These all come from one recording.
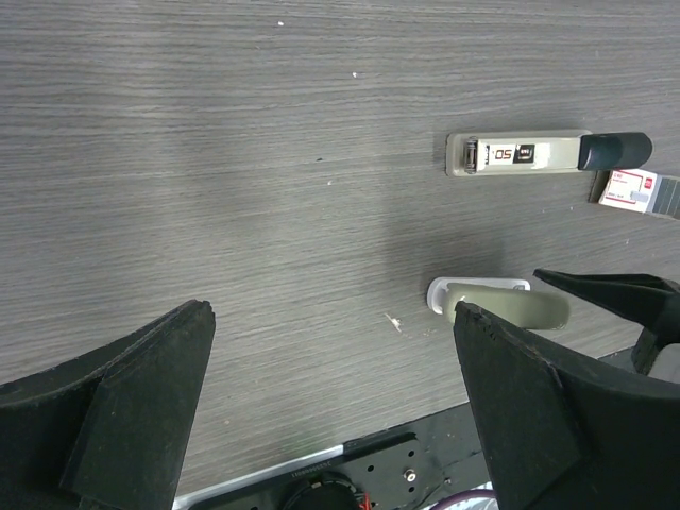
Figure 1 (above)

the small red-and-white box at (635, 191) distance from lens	389 mm
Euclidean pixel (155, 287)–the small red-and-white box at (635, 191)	423 mm
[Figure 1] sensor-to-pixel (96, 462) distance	77 mm
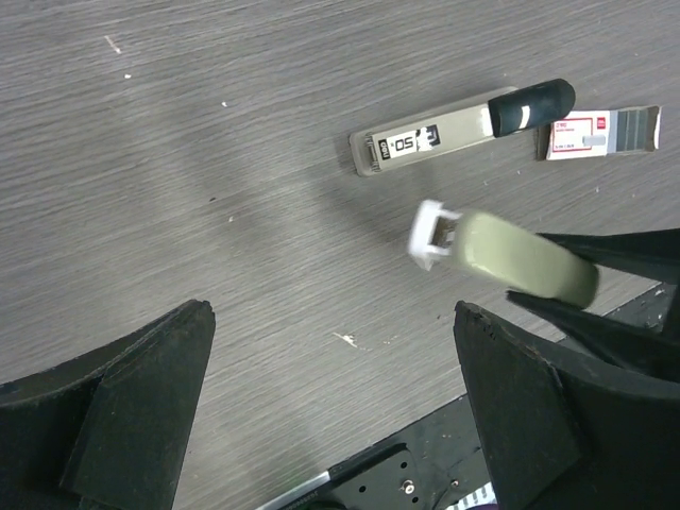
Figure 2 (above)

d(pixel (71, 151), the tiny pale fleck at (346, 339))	219 mm
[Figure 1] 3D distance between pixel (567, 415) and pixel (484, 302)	243 mm
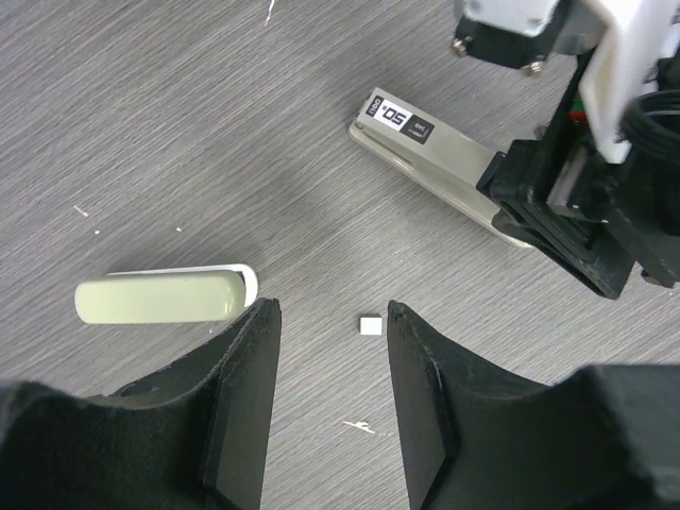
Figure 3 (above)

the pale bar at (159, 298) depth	239 mm
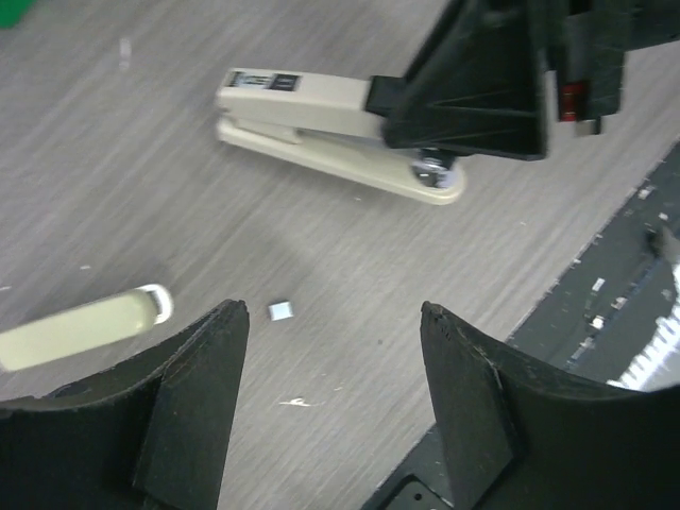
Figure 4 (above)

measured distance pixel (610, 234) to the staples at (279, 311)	295 mm
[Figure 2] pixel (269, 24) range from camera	263 mm
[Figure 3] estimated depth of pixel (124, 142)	277 mm
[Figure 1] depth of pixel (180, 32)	233 mm
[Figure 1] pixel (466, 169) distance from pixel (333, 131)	100 mm
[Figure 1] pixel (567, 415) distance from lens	77 mm
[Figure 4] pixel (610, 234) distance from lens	365 mm
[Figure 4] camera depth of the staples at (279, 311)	316 mm
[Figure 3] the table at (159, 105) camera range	276 mm
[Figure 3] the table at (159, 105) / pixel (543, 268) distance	284 mm
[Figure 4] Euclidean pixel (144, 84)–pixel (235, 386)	263 mm
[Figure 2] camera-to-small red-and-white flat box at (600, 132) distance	357 mm
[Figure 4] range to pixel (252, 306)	320 mm
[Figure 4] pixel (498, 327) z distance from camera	352 mm
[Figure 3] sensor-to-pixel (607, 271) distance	178 mm
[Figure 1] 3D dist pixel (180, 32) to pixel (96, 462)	232 mm
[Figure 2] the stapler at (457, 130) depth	271 mm
